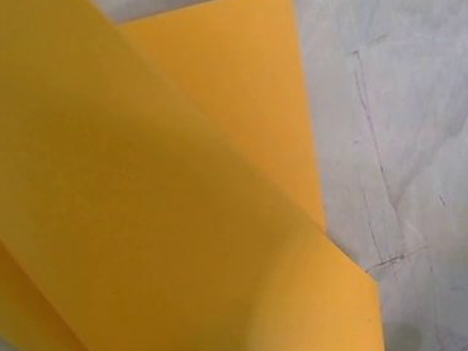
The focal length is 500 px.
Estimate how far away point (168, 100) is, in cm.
7.2
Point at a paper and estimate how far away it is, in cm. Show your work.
Pixel: (183, 269)
Edges: (63, 318), (232, 149)
Span in pixels = √((232 - 63)² + (318 - 149)²) = 239 px
Physical span ≈ 3.6 cm
Distance from the camera = focal length × physical span / span in pixels = 500 × 3.6 / 239 = 7.5 cm
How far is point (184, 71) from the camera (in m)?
0.08
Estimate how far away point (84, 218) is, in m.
0.07
